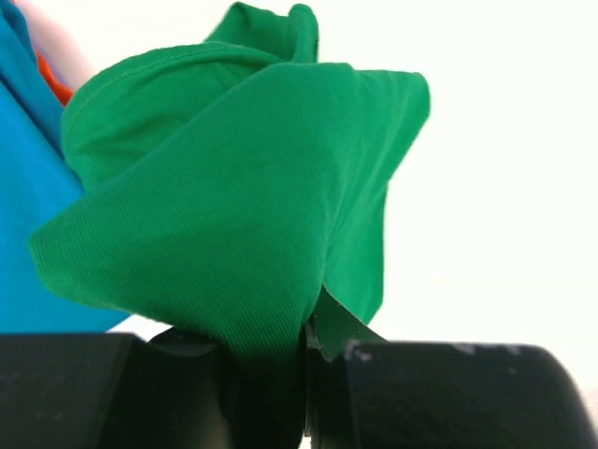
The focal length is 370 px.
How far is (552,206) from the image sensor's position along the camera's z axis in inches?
12.86

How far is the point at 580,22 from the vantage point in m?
0.303

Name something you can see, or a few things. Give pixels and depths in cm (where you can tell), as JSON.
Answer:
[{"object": "blue t-shirt", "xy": [29, 215]}, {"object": "green t-shirt", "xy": [234, 195], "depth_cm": 9.0}]

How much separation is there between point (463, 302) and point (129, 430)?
348 millimetres

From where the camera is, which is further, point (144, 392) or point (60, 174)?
point (60, 174)

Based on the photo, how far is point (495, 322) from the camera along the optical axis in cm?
33.9

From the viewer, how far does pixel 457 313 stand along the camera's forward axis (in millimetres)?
332

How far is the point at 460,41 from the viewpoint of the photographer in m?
0.294

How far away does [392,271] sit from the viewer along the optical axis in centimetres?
31.8

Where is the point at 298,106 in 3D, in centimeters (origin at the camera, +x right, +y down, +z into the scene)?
(0.0, -3.8, 11.5)

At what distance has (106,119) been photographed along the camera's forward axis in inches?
5.33

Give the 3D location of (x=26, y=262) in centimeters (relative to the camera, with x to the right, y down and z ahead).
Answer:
(-16.0, 2.0, 21.5)

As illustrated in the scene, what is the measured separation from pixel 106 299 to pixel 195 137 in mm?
46

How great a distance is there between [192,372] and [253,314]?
42mm

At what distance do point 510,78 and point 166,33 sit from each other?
27.7 centimetres

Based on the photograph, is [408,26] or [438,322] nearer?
[408,26]

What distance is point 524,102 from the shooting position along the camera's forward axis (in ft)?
1.011

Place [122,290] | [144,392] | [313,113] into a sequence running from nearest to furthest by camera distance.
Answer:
[144,392]
[122,290]
[313,113]
